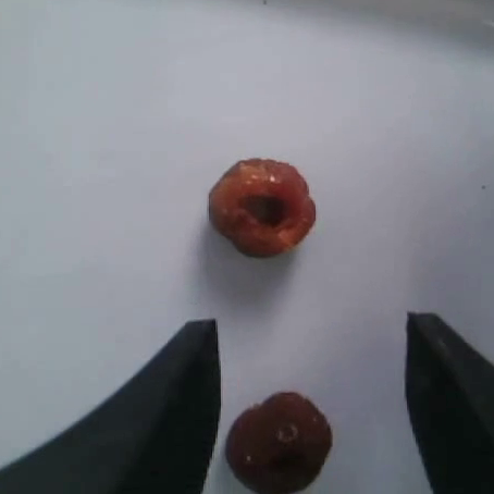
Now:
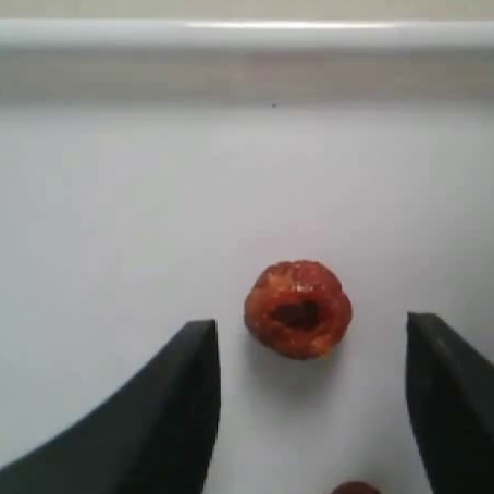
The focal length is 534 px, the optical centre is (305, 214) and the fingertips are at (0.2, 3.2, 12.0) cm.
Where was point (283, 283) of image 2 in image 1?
[256, 172]
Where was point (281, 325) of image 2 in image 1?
[247, 215]
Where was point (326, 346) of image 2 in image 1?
[290, 242]
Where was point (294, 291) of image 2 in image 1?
[266, 181]
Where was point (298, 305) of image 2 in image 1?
[268, 196]
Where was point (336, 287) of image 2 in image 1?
[305, 187]
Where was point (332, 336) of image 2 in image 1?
[297, 232]
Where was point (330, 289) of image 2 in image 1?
[299, 187]
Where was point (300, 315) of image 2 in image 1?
[268, 207]
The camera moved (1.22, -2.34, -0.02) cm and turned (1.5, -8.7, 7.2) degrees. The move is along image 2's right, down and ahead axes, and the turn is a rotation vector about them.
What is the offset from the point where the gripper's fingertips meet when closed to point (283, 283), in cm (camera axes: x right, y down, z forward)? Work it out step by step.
In image 1: (256, 172)
Lens distortion: small
With the camera's turn undone = (256, 172) rotated by (-1.5, 8.7, -7.2) degrees = (333, 187)
Shift in y = 187 - 283 = -96 px
Pixels from centre = 187 - 214 = -27 px
Depth = (focal length * move down - pixels from centre * move ahead) / shift = (534 * (-2.34) - (-27) * (-0.02)) / (-96) = (-1249.56 - 0.54) / (-96) = -1250.1 / (-96) = 13.0 cm
Right of the camera = (x - centre x) * depth / focal length = (283 - 305) * 13.0 / 534 = -0.5 cm
Down from the camera = (y - centre y) * depth / focal length = (283 - 214) * 13.0 / 534 = 1.7 cm
From the fingertips = (right, down, depth) - fingertips = (-0.5, 1.7, 13.0) - (0.2, 3.2, 12.0) = (-0.7, -1.5, 1.0) cm
If I closed now, would that point be between the fingertips? maybe
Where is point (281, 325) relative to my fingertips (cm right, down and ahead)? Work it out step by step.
In image 1: (247, 215)
Lens distortion: small
With the camera's turn undone = (247, 215) rotated by (-1.5, 8.7, -7.2) degrees = (330, 231)
Shift in y = 231 - 325 = -94 px
Pixels from centre = 231 - 214 = 17 px
Depth = (focal length * move down - pixels from centre * move ahead) / shift = (534 * (-2.34) - 17 * (-0.02)) / (-94) = (-1249.56 - (-0.34)) / (-94) = -1249.22 / (-94) = 13.3 cm
Right of the camera = (x - centre x) * depth / focal length = (281 - 305) * 13.3 / 534 = -0.6 cm
Down from the camera = (y - centre y) * depth / focal length = (325 - 214) * 13.3 / 534 = 2.8 cm
From the fingertips = (right, down, depth) - fingertips = (-0.6, 2.8, 13.3) - (0.2, 3.2, 12.0) = (-0.8, -0.4, 1.3) cm
If I closed now, would that point be between the fingertips? maybe
